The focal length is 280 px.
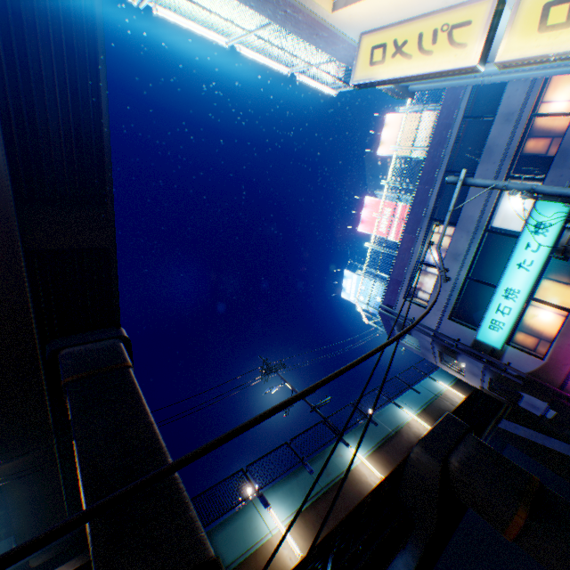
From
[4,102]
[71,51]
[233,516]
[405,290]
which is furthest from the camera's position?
[405,290]

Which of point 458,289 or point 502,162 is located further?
point 458,289

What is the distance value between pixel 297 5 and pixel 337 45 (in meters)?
1.70

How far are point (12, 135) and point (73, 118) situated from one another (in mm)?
2764

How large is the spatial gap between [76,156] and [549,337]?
85.1 ft

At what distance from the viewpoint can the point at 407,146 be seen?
19.8m

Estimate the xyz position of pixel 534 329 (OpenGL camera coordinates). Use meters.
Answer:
(12.85, -2.27, -14.66)

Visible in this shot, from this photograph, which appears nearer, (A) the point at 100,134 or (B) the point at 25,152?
(B) the point at 25,152

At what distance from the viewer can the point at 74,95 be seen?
46.5 ft

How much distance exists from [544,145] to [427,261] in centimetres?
773

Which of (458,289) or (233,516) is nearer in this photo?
(233,516)

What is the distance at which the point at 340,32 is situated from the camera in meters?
6.00

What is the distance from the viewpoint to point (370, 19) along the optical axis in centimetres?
536

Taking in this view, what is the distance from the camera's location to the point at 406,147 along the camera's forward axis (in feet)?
59.7

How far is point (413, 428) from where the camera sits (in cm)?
1619

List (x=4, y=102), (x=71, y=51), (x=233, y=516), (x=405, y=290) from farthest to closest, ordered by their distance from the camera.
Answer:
(x=405, y=290) → (x=71, y=51) → (x=4, y=102) → (x=233, y=516)

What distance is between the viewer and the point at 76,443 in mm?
11805

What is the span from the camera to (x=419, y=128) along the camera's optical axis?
19.0 m

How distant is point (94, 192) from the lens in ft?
53.0

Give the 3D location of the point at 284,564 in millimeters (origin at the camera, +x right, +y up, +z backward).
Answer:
(-15, -9445, -9641)

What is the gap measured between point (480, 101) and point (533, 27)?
14.8 m

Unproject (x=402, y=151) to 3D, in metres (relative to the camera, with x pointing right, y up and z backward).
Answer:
(8.25, 9.38, -20.08)

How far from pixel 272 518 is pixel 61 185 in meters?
18.6
